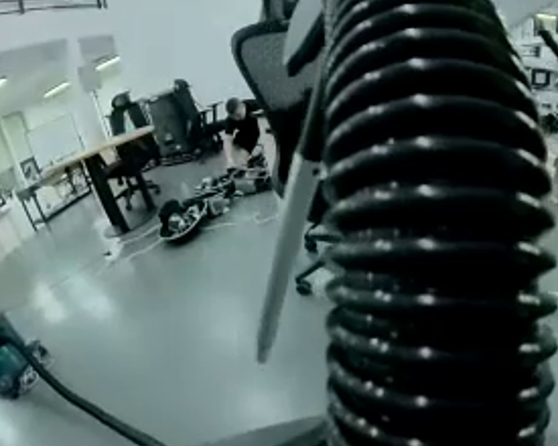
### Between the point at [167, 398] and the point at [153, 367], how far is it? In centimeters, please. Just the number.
20.8

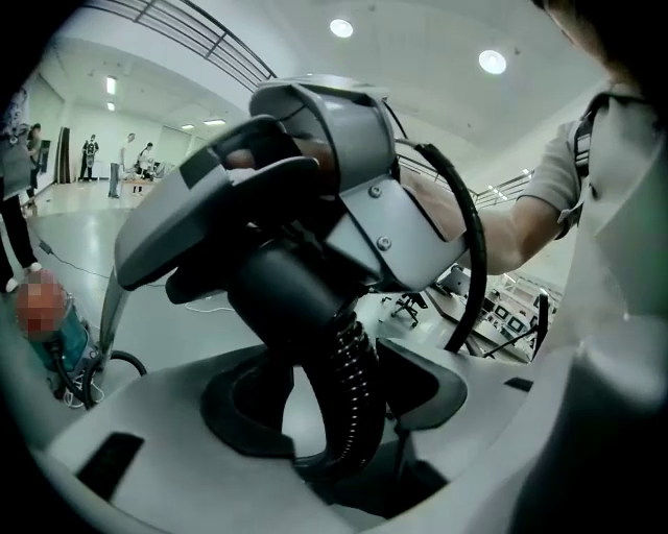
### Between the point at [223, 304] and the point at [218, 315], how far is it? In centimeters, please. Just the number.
13.9

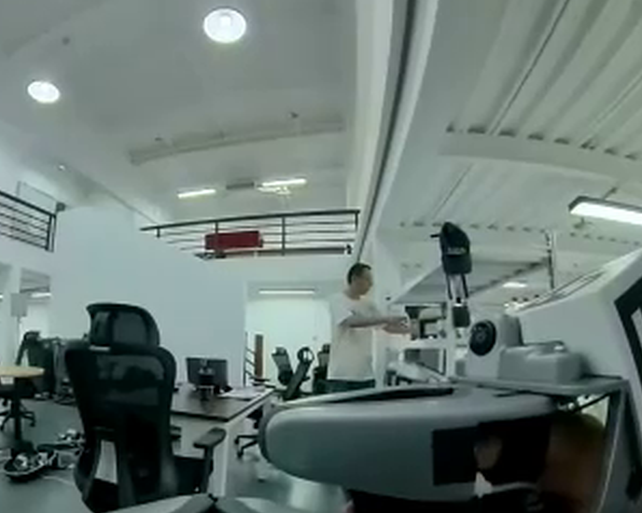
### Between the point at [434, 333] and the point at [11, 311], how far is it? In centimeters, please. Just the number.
569.6

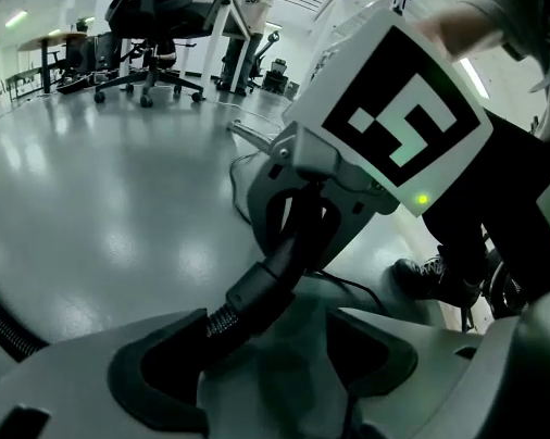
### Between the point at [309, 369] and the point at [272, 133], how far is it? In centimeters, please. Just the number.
83.0

